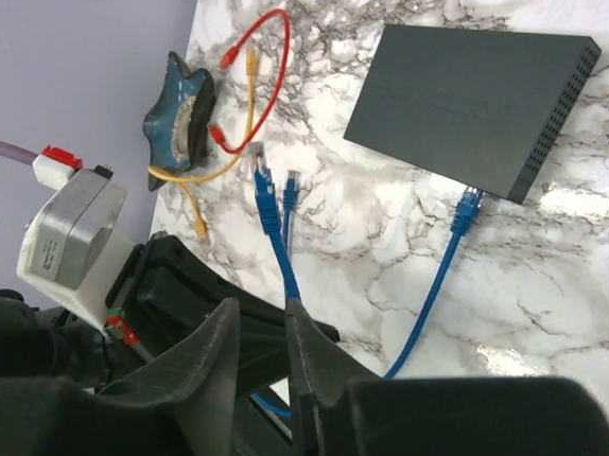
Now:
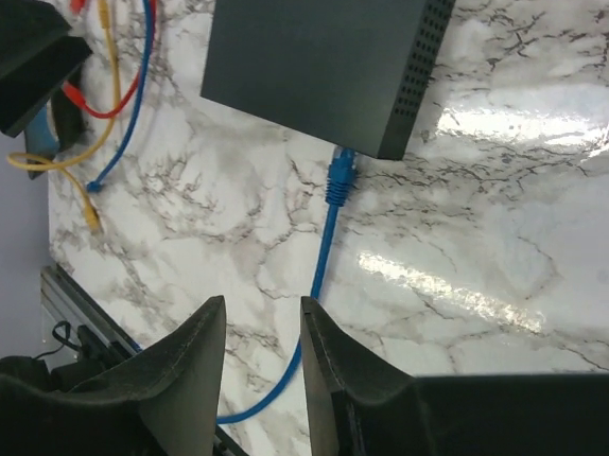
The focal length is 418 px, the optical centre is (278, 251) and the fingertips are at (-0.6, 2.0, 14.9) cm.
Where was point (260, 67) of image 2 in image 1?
[406, 121]
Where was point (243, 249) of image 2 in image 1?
[358, 266]
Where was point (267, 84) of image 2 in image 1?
[412, 135]
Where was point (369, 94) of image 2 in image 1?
[505, 151]
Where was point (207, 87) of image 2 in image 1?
[351, 132]
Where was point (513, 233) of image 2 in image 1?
out of view
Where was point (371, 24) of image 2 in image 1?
[513, 101]
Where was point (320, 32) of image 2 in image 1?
[466, 102]
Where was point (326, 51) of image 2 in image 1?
[470, 116]
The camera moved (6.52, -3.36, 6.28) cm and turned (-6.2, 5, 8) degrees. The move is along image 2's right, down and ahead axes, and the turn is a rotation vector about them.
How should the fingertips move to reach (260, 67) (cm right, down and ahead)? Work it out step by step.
Same point in image 1: (406, 121)
Lens distortion: small
Corrected for the turn = (406, 121) rotated by (6.2, -5, -8) degrees = (349, 58)
Disparity in x = 349 - 260 = 89 px
Pixels from centre = 349 - 278 = 71 px
Depth = (focal length × move right - pixels from centre × move ahead) / disparity = (418 × 6.52 - 71 × 6.28) / 89 = (2725.36 - 445.88) / 89 = 2279.48 / 89 = 25.6 cm
Right of the camera = (x - centre x) × depth / focal length = (260 - 278) × 25.6 / 418 = -1.1 cm
Down from the camera = (y - centre y) × depth / focal length = (67 - 251) × 25.6 / 418 = -11.3 cm
From the fingertips = (right, down, depth) - fingertips = (-1.1, -11.3, 25.6) - (-0.6, 2.0, 14.9) = (-0.5, -13.3, 10.7) cm
Between the fingers? no
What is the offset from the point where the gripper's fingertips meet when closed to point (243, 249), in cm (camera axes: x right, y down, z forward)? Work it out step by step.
Same point in image 1: (358, 266)
Lens distortion: small
Corrected for the turn = (358, 266) rotated by (6.2, -5, -8) degrees = (319, 212)
Disparity in x = 319 - 243 = 76 px
Pixels from centre = 319 - 278 = 41 px
Depth = (focal length × move right - pixels from centre × move ahead) / disparity = (418 × 6.52 - 41 × 6.28) / 76 = (2725.36 - 257.48) / 76 = 2467.88 / 76 = 32.5 cm
Right of the camera = (x - centre x) × depth / focal length = (243 - 278) × 32.5 / 418 = -2.7 cm
Down from the camera = (y - centre y) × depth / focal length = (249 - 251) × 32.5 / 418 = -0.2 cm
From the fingertips = (right, down, depth) - fingertips = (-2.7, -0.2, 32.5) - (-0.6, 2.0, 14.9) = (-2.1, -2.2, 17.6) cm
Between the fingers? no
